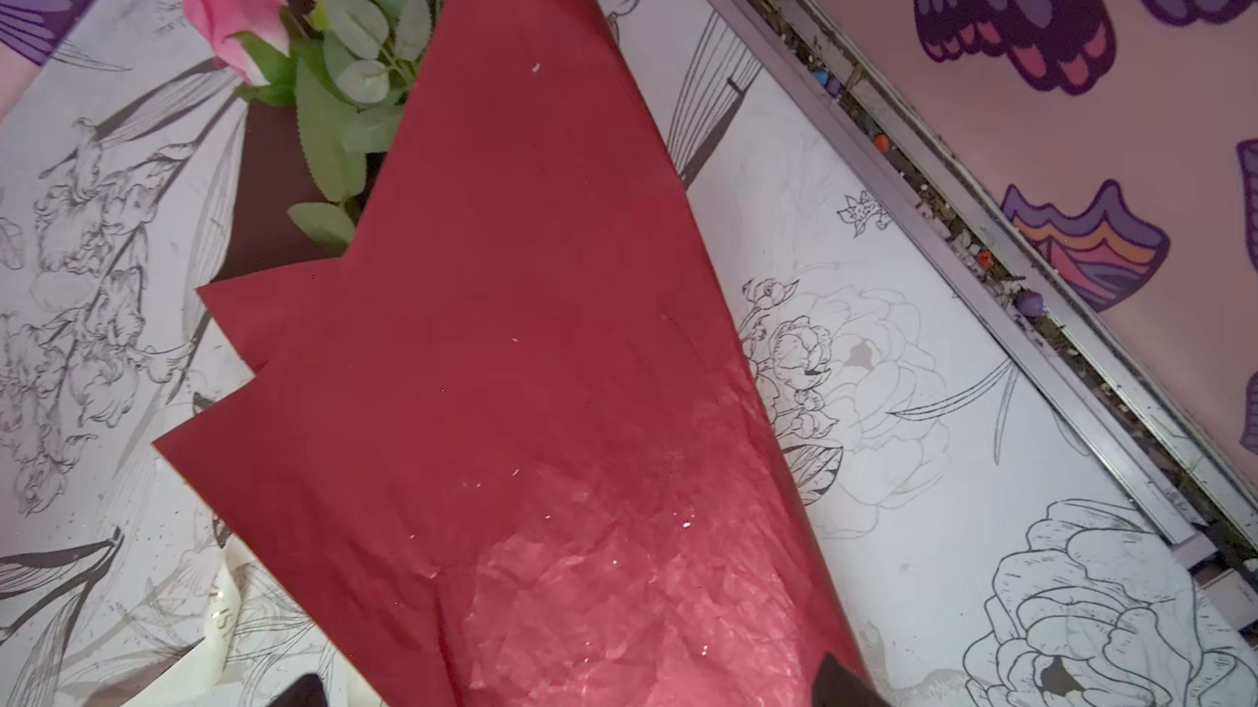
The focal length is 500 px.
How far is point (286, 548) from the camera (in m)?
0.217
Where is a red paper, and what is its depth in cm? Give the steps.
Location: (492, 461)
Edge pixels: (272, 571), (754, 389)
Apparent span = √((754 - 272)² + (571 - 389)²) = 515 px
True span ≈ 21.3 cm
Distance = focal length × true span / apparent span = 500 × 21.3 / 515 = 20.7 cm
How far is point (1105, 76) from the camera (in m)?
0.180
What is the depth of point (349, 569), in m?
0.215
